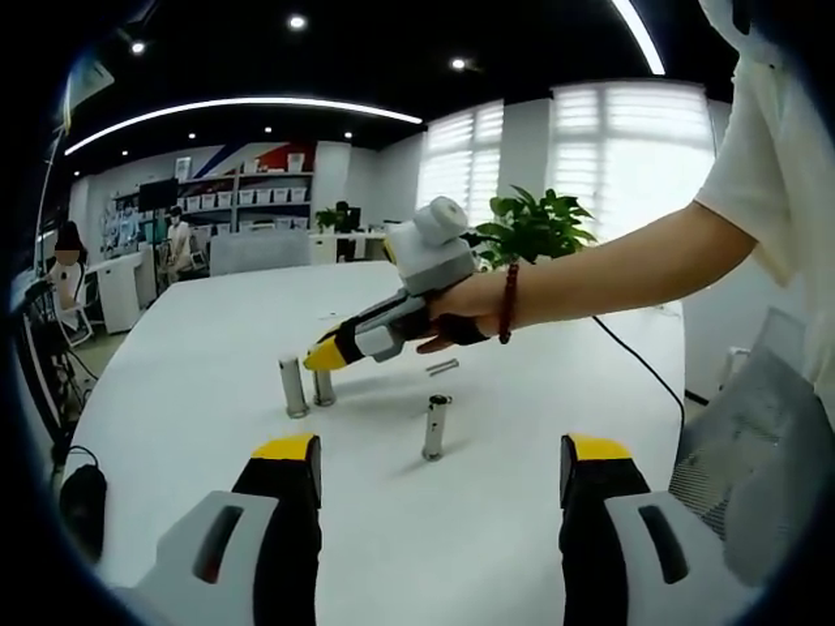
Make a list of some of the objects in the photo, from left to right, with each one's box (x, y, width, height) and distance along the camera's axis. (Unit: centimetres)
1. gray mesh chair: [210, 230, 101, 46]; 86.4 cm
2. white storage bin: [239, 190, 15, 15]; 365.9 cm
3. white storage bin: [273, 188, 17, 15]; 405.9 cm
4. silver metal cylinder: [279, 356, 30, 63]; 24.0 cm
5. white storage bin: [287, 153, 18, 20]; 403.9 cm
6. silver metal cylinder: [313, 370, 24, 37]; 26.5 cm
7. white window blind: [418, 102, 86, 124]; 343.0 cm
8. silver metal cylinder: [421, 395, 30, 67]; 21.2 cm
9. green potted plant: [467, 186, 129, 84]; 80.7 cm

